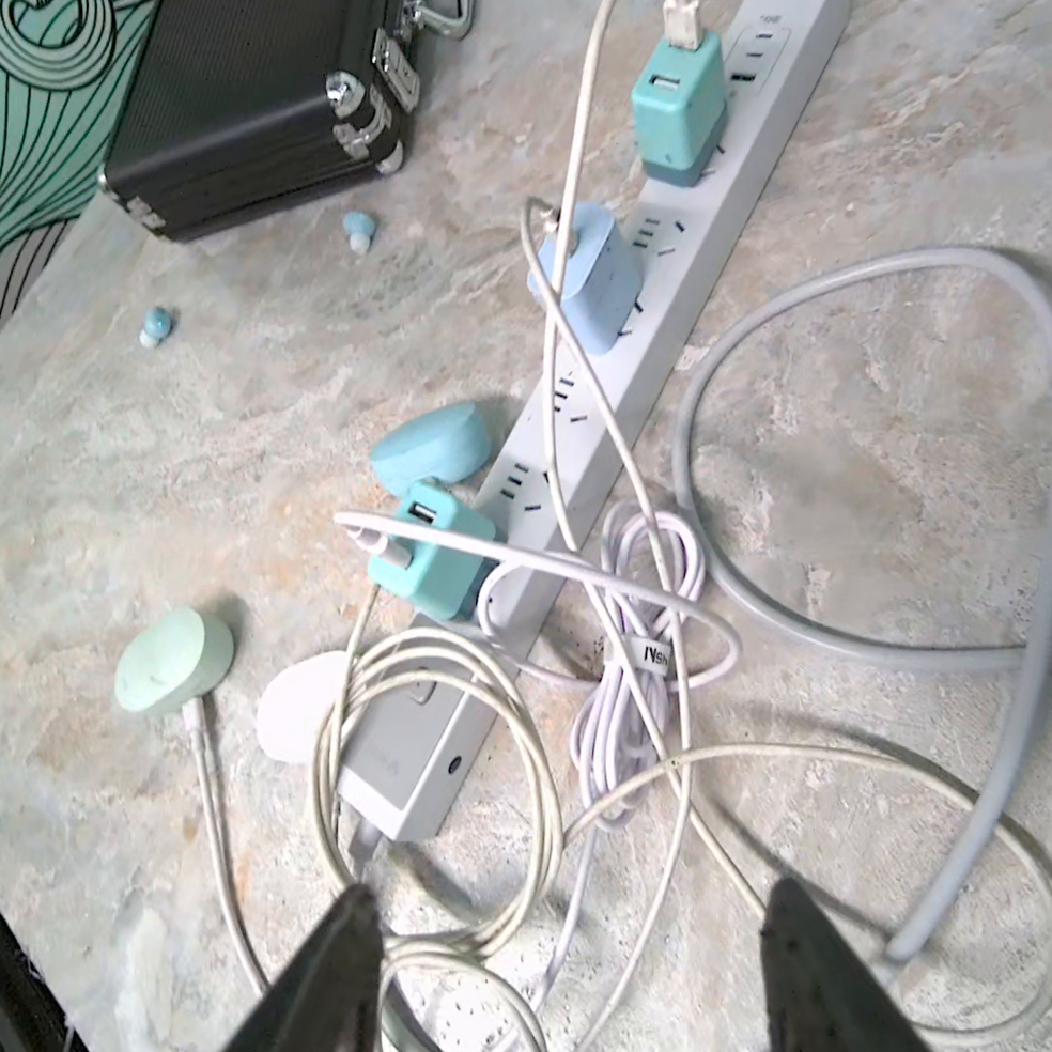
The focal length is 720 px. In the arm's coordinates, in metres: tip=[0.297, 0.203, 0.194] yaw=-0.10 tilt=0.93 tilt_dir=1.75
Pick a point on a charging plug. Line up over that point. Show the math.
Charging plug: pixel (681, 91)
Where the gripper would land: (739, 883)
Offset right in the image ≈ 0.012 m, after correcting for the viewing angle (in raw pixels, the point is left of the landing spot)
Offset up in the image ≈ 0.282 m
Image right, in the arm's axes = (cos(yaw), sin(yaw)) = (cos(-0.10), sin(-0.10)) = (0.995, -0.100)
Image up, in the arm's axes = (-sin(yaw), cos(yaw)) = (0.100, 0.995)
Move = offset right × image right + offset up × image up = 0.012 × (0.995, -0.100) + 0.282 × (0.100, 0.995) = (0.040, 0.279) m
Goal = tip + move = (0.297, 0.203) + (0.040, 0.279) = (0.337, 0.482) m
Length of the move = √(0.040² + 0.279²) = 0.282 m
Already lined up (within 0.02 m)? 0.282 ≥ 0.02, so no
